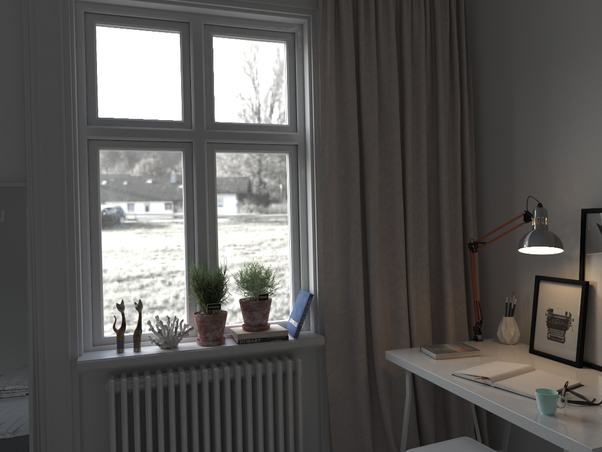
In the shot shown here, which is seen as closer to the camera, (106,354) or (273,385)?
(106,354)

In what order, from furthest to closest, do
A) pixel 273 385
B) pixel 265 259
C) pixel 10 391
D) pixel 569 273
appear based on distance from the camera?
pixel 265 259
pixel 273 385
pixel 569 273
pixel 10 391

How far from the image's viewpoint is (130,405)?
226cm

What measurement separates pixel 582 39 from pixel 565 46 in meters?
0.09

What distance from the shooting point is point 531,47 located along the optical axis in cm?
237

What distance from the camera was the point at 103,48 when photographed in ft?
7.69

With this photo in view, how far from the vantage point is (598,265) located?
2.00m

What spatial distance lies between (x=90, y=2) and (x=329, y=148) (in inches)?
48.4

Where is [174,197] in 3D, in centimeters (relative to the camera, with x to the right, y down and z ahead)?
(-59, -13, 244)

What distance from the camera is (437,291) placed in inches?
105

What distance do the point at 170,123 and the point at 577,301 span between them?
189cm

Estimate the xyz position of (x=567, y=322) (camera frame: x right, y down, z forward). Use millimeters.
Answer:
(1065, 394, 2083)

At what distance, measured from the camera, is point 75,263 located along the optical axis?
2.17 meters

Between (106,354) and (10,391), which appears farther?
(106,354)

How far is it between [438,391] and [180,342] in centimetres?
132

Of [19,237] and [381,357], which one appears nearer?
[19,237]

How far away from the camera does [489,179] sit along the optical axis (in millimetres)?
2666

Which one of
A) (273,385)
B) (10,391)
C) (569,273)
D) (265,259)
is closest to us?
(10,391)

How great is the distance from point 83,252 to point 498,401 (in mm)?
1745

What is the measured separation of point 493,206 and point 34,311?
2168 millimetres

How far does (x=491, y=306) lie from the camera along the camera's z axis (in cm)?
268

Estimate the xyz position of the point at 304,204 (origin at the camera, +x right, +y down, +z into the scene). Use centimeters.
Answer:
(2, -10, 260)

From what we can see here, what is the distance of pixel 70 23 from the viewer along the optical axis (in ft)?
7.18
